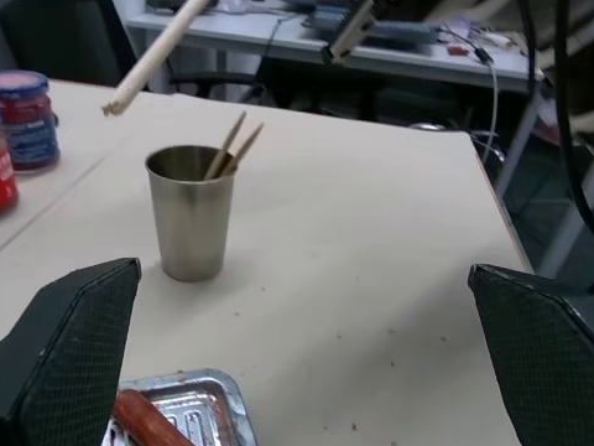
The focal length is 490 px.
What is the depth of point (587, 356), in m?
0.067
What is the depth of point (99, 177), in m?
0.488
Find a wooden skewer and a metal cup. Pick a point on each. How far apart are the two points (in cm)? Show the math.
Wooden skewer: at (213, 172), depth ≈ 34.5 cm
Metal cup: at (191, 203), depth ≈ 32.5 cm
Gap in the image plane ≈ 2.7 cm
Depth gap = 34.5 − 32.5 = 2.0 cm
Straight-line distance = √(gap in the image plane² + depth gap²) = √(2.7² + 2.0²) = 3.4 cm
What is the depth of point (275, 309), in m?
0.343
